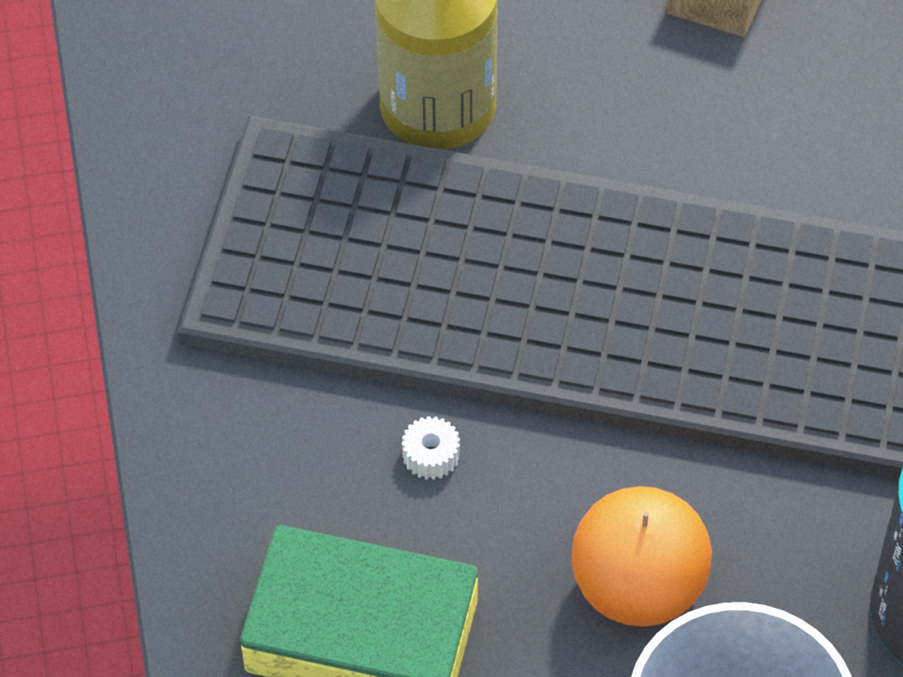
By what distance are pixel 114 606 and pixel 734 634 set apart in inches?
48.52

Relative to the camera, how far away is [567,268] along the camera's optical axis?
4.405 feet

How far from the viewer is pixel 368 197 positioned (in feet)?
4.480

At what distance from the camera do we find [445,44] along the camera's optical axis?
4.370 ft

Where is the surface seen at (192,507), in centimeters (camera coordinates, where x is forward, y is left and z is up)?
(129.4, 11.8, -7.7)

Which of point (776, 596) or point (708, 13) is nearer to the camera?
point (776, 596)

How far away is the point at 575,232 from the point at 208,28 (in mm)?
230

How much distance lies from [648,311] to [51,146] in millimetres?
1338

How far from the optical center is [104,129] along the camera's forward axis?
141.0cm

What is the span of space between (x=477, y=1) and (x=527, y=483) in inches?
8.95

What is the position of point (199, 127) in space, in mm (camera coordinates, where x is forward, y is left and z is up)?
(1410, 125, 105)

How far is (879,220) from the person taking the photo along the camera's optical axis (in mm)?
1377

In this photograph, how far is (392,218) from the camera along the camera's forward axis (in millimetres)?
1362

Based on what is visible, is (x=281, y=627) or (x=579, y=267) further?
(x=579, y=267)

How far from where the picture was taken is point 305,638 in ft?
4.013

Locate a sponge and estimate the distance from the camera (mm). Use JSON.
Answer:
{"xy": [356, 610], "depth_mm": 1230}

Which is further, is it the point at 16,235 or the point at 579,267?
the point at 16,235

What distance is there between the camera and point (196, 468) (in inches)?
51.37
